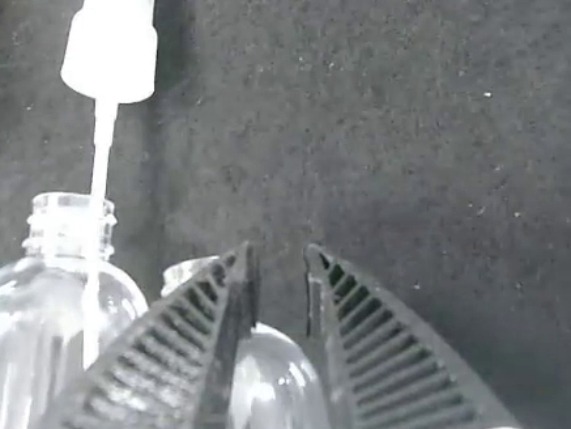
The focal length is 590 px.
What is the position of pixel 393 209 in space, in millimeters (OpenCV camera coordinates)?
(26, -1, 143)

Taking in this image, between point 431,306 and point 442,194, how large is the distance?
27 mm

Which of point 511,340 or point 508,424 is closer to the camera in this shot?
point 508,424

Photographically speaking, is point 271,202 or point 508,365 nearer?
point 508,365

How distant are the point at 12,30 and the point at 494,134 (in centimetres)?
15.0

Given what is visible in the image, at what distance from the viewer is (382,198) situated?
14.4cm

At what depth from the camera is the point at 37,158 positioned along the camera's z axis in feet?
0.585

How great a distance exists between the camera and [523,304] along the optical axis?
0.427ft

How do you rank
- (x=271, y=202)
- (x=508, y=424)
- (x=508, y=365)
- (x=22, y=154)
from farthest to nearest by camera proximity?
(x=22, y=154) > (x=271, y=202) > (x=508, y=365) > (x=508, y=424)

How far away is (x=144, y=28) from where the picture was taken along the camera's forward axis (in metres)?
0.161

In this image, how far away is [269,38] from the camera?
16.1 cm

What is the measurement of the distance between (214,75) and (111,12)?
0.031m

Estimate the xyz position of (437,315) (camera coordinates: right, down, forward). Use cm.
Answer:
(3.5, 2.3, 13.6)

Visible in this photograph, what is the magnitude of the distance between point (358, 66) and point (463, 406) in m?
0.093

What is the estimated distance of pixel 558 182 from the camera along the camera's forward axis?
0.434ft

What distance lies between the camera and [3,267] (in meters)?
0.174

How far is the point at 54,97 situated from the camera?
0.591 ft

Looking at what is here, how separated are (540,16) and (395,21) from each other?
35 mm

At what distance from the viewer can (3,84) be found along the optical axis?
0.615 ft

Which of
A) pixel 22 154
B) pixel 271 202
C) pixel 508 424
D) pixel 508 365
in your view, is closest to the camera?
pixel 508 424

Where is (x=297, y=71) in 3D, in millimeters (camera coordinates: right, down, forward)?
(3, -38, 157)

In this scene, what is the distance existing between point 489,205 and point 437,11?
0.052m
